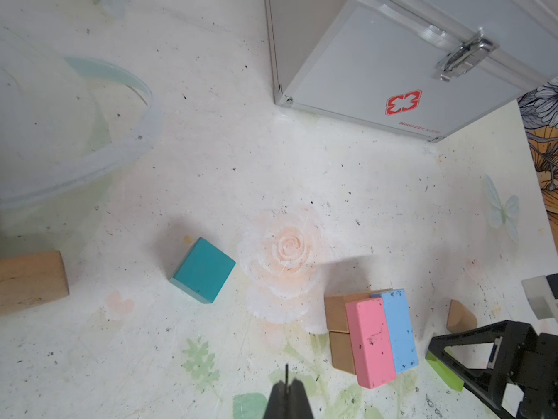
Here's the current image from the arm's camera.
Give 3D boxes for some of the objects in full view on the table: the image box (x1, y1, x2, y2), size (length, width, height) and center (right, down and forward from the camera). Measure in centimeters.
- brown wooden block: [330, 331, 356, 375]; [3.0, 0.5, 2.5]; [5.2, 11.4, 22.7] cm
- brown wooden block: [324, 289, 391, 333]; [4.3, 2.2, 3.0]; [5.6, 7.9, 23.9] cm

